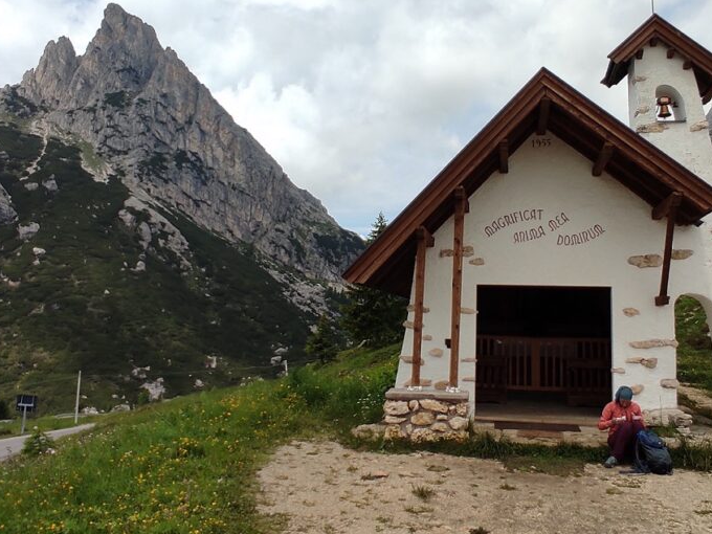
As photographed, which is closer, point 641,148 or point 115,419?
point 641,148

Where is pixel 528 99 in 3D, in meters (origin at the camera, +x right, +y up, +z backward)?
(3.23, 3.13, -9.92)

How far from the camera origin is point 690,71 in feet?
38.8

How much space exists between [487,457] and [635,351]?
365 cm

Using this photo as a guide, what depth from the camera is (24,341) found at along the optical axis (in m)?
84.3

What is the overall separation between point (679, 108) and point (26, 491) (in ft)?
46.0

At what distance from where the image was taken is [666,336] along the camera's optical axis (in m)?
10.3

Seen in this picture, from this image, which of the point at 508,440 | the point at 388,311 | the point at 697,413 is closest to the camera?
the point at 508,440

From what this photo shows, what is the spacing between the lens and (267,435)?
422 inches

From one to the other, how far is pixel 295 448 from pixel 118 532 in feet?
13.3

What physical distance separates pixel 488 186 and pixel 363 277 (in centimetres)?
323

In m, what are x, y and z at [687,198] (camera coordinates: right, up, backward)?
(6.09, 1.26, -9.70)

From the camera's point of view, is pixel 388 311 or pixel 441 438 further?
pixel 388 311

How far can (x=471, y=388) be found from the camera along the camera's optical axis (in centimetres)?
1084

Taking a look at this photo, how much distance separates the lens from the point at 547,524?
21.1ft

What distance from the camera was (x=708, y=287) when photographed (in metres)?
10.6

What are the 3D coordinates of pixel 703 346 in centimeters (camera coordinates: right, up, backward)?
(1231, -278, -1918)

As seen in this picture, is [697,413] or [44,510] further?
[697,413]

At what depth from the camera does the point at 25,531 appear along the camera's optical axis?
6604 mm

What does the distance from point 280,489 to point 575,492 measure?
13.0 feet

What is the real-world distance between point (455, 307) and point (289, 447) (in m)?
3.89

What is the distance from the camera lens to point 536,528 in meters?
6.31

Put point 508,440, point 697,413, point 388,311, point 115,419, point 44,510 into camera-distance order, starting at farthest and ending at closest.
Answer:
1. point 388,311
2. point 115,419
3. point 697,413
4. point 508,440
5. point 44,510
